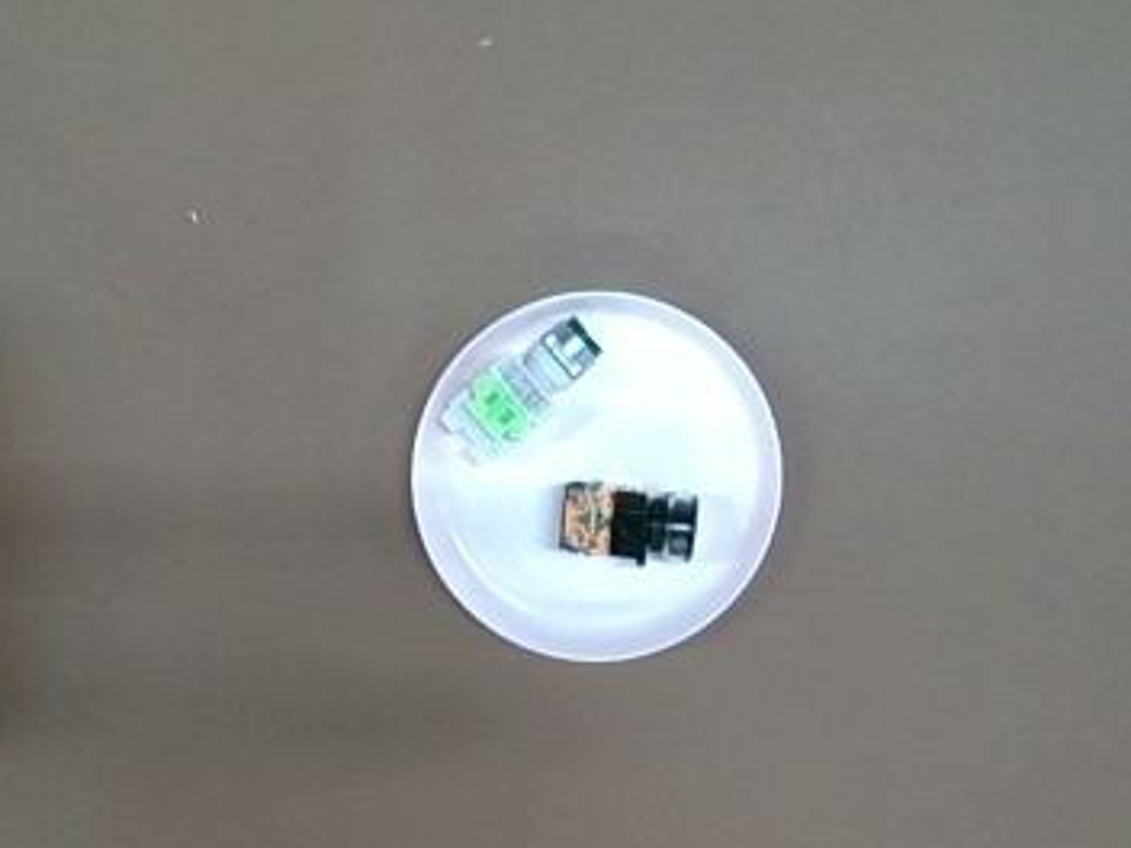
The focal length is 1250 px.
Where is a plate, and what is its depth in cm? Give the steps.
Location: (673, 415)
Edges: (412, 477), (779, 477)
Apparent size = 779 - 412 = 367 px
True size ≈ 18.4 cm
Distance from the camera = focal length · true size / apparent size = 1250 · 18.4 / 367 = 62.7 cm
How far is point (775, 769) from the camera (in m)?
0.66
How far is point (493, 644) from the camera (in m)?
0.66
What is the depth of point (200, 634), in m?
0.66
